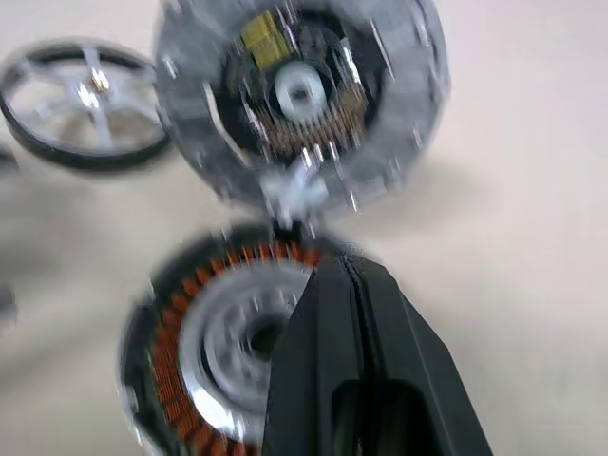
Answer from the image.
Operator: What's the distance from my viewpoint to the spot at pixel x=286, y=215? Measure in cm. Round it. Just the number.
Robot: 15
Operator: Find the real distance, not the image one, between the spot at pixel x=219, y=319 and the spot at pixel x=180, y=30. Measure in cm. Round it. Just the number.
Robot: 10
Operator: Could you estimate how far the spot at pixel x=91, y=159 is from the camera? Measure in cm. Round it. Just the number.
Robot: 19
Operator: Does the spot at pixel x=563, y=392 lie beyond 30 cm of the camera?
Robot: no
